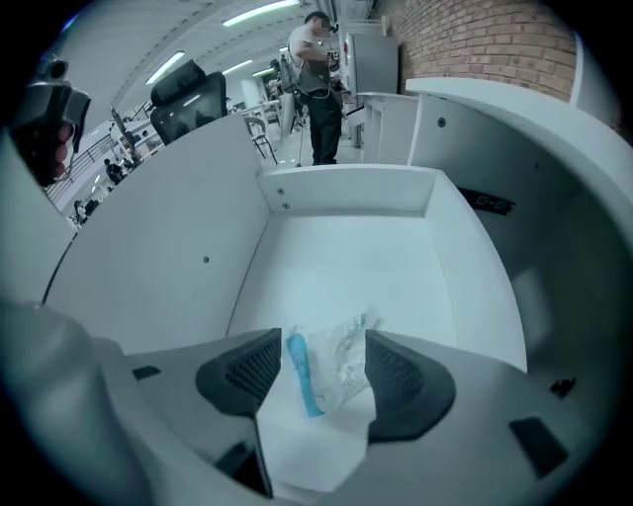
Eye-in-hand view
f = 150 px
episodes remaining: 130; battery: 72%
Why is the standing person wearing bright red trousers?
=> The standing person's trousers are actually dark, not bright red.
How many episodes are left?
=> There are 130 episodes left.
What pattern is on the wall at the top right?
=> It has a pattern of tan-brown bricks with visible mortar lines.
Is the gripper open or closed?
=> At least partly open
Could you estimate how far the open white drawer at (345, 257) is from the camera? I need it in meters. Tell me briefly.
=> The distance between the lens and the open white drawer at (345, 257) is 0.203 meters.
